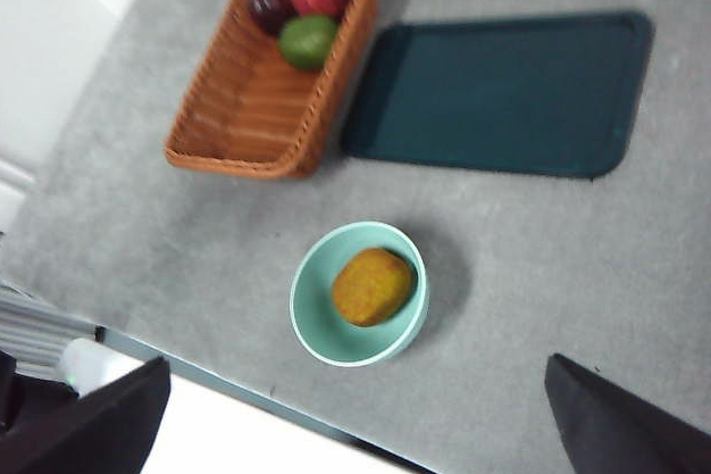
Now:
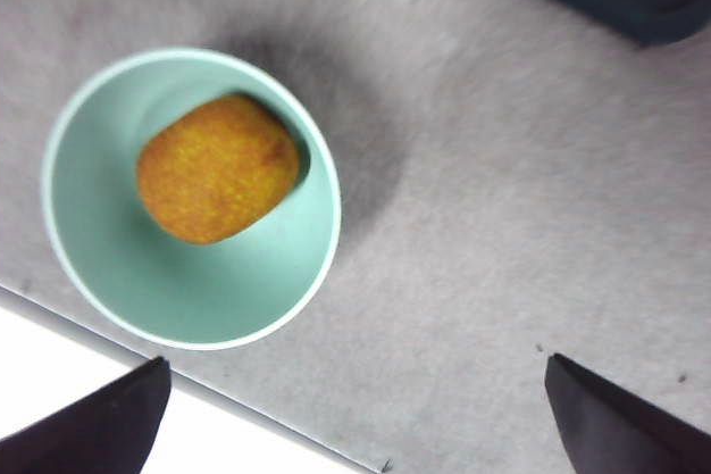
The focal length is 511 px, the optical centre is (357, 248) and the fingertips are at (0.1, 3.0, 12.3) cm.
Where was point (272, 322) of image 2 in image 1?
[380, 352]
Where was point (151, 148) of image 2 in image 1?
[339, 276]
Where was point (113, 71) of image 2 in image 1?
[329, 235]
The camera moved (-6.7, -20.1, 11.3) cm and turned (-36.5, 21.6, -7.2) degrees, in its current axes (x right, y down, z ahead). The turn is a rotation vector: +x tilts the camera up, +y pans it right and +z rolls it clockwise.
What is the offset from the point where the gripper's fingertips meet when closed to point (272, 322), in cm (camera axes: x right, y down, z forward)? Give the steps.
In image 1: (380, 352)
Lens distortion: small
With the camera's turn undone = (380, 352) rotated by (36.5, -21.6, 7.2) degrees = (175, -10)
Shift in y = -10 - 322 = -332 px
Pixels from centre = -10 - 248 = -258 px
Depth = (focal length * move down - pixels from centre * move ahead) / shift = (511 * (-20.1) - (-258) * 11.3) / (-332) = (-10271.1 - (-2915.4)) / (-332) = -7355.7 / (-332) = 22.2 cm
Right of the camera = (x - centre x) * depth / focal length = (272 - 357) * 22.2 / 511 = -3.7 cm
Down from the camera = (y - centre y) * depth / focal length = (322 - 248) * 22.2 / 511 = 3.2 cm
From the fingertips = (right, down, depth) - fingertips = (-3.7, 3.2, 22.2) - (0.1, 3.0, 12.3) = (-3.8, 0.2, 9.9) cm
Between the fingers? no
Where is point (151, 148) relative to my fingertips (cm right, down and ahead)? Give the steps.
In image 1: (339, 276)
Lens distortion: small
With the camera's turn undone = (339, 276) rotated by (36.5, -21.6, 7.2) degrees = (121, -129)
Shift in y = -129 - 148 = -277 px
Pixels from centre = -129 - 248 = -377 px
Depth = (focal length * move down - pixels from centre * move ahead) / shift = (511 * (-20.1) - (-377) * 11.3) / (-277) = (-10271.1 - (-4260.1)) / (-277) = -6011 / (-277) = 21.7 cm
Right of the camera = (x - centre x) * depth / focal length = (151 - 357) * 21.7 / 511 = -8.7 cm
Down from the camera = (y - centre y) * depth / focal length = (148 - 248) * 21.7 / 511 = -4.2 cm
From the fingertips = (right, down, depth) - fingertips = (-8.7, -4.2, 21.7) - (0.1, 3.0, 12.3) = (-8.8, -7.2, 9.4) cm
Between the fingers? no
